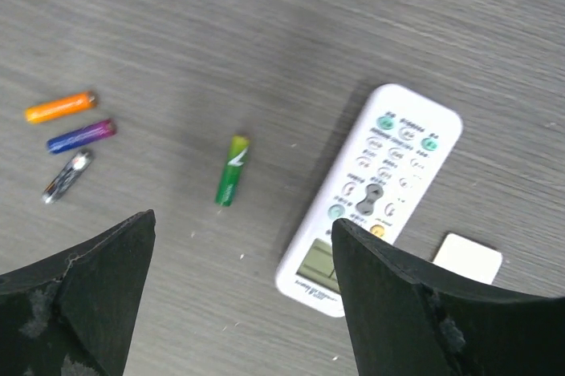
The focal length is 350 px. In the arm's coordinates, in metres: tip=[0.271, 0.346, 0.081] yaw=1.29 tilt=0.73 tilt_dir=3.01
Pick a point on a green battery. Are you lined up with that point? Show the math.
Green battery: pixel (237, 151)
Spot straight below the gripper: (258, 194)
Error right in the image ≈ -0.012 m
Error up in the image ≈ 0.026 m
Image right, in the arm's axes = (cos(yaw), sin(yaw)) = (cos(1.29), sin(1.29)) = (0.277, 0.961)
Image up, in the arm's axes = (-sin(yaw), cos(yaw)) = (-0.961, 0.277)
Move = error right * image right + error up * image up = -0.012 * (0.277, 0.961) + 0.026 * (-0.961, 0.277) = (-0.028, -0.004) m
New position = tip + move = (0.271, 0.346) + (-0.028, -0.004) = (0.243, 0.342) m
Distance to move = sqrt((-0.028)^2 + (-0.004)^2) = 0.028 m
Lined up (within 0.02 m)? 0.028 >= 0.02, so no
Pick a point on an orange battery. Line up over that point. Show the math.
Orange battery: pixel (79, 103)
Spot straight below the gripper: (258, 194)
Error right in the image ≈ -0.106 m
Error up in the image ≈ 0.055 m
Image right, in the arm's axes = (cos(yaw), sin(yaw)) = (cos(1.29), sin(1.29)) = (0.277, 0.961)
Image up, in the arm's axes = (-sin(yaw), cos(yaw)) = (-0.961, 0.277)
Move = error right * image right + error up * image up = -0.106 * (0.277, 0.961) + 0.055 * (-0.961, 0.277) = (-0.082, -0.087) m
New position = tip + move = (0.271, 0.346) + (-0.082, -0.087) = (0.189, 0.259) m
Distance to move = sqrt((-0.082)^2 + (-0.087)^2) = 0.120 m
Lined up before moving (within 0.02 m)? 0.120 >= 0.02, so no
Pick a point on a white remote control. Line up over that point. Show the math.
White remote control: pixel (405, 131)
Spot straight below the gripper: (258, 194)
Error right in the image ≈ 0.077 m
Error up in the image ≈ 0.039 m
Image right, in the arm's axes = (cos(yaw), sin(yaw)) = (cos(1.29), sin(1.29)) = (0.277, 0.961)
Image up, in the arm's axes = (-sin(yaw), cos(yaw)) = (-0.961, 0.277)
Move = error right * image right + error up * image up = 0.077 * (0.277, 0.961) + 0.039 * (-0.961, 0.277) = (-0.016, 0.085) m
New position = tip + move = (0.271, 0.346) + (-0.016, 0.085) = (0.255, 0.431) m
Distance to move = sqrt((-0.016)^2 + 0.085^2) = 0.086 m
Lined up before moving (within 0.02 m)? 0.086 >= 0.02, so no
